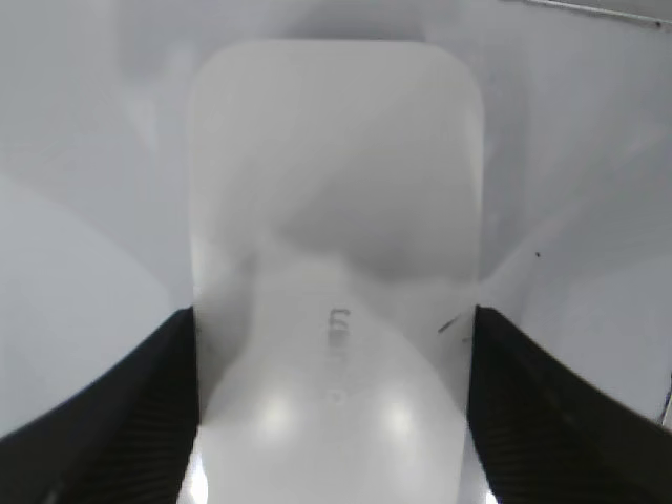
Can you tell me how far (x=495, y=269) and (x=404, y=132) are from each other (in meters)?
0.057

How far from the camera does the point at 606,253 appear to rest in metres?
0.140

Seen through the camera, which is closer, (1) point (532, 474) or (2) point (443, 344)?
(1) point (532, 474)

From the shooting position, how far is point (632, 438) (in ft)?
0.228

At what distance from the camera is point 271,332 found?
0.356ft

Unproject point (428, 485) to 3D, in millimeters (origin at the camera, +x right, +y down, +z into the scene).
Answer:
(20, 57, 116)

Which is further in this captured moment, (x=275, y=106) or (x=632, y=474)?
(x=275, y=106)

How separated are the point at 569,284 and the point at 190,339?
101mm

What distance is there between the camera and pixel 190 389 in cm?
10.6

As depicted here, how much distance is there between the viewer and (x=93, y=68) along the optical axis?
0.126m

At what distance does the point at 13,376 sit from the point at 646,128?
0.601 ft

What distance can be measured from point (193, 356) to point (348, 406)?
0.113ft

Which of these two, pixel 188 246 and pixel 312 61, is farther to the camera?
pixel 188 246

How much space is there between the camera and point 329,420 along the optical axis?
112mm

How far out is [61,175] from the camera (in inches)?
5.22

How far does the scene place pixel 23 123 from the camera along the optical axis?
0.129 m

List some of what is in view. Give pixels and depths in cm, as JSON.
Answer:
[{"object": "eraser", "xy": [334, 210], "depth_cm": 10.4}]

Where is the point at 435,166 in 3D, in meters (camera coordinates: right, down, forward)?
(0.019, -0.013, 0.103)
